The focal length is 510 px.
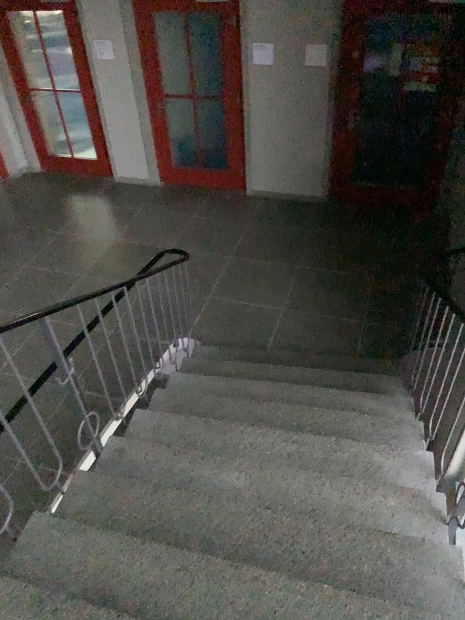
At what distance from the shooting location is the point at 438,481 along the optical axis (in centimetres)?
242

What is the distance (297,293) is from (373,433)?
89.0 inches

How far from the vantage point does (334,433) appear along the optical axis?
2854mm

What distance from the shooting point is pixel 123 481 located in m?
2.29

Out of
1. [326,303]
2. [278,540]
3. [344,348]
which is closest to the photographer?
[278,540]

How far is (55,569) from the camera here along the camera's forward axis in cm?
177

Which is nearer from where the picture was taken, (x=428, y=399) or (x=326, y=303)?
(x=428, y=399)

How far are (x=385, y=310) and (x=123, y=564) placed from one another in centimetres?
347

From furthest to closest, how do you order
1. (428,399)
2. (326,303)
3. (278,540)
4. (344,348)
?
(326,303) > (344,348) > (428,399) > (278,540)

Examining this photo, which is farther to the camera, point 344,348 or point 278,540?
point 344,348

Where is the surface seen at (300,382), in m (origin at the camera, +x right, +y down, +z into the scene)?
(0.48, 0.55, 3.58)

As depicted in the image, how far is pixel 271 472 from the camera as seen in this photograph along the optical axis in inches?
96.3

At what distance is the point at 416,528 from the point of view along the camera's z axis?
6.90 feet

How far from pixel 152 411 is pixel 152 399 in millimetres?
178

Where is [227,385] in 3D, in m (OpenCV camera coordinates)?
(-0.03, 0.55, 3.48)

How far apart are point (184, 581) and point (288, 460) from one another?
3.07ft

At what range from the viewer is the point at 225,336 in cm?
437

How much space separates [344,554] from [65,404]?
1.74 metres

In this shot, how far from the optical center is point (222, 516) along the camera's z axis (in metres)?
2.11

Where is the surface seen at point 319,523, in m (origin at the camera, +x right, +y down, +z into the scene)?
(0.36, 0.90, 2.11)

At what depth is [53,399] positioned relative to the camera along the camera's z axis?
306cm

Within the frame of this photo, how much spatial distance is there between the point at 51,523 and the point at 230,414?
1.29 meters
